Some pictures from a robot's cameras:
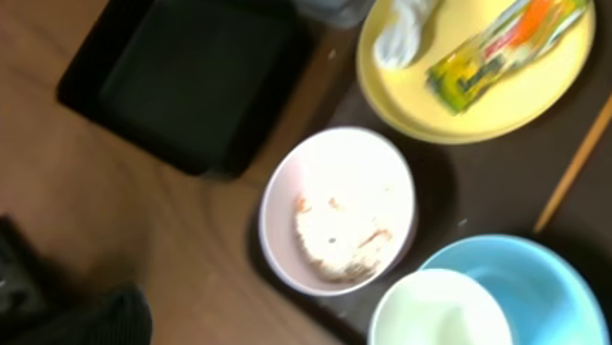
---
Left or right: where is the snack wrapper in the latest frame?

right

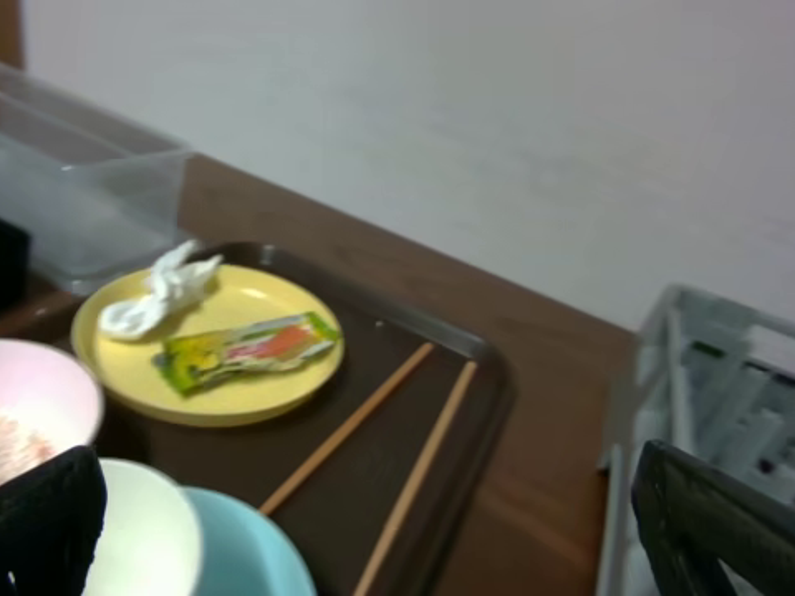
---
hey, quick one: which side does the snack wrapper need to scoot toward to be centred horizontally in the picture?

right

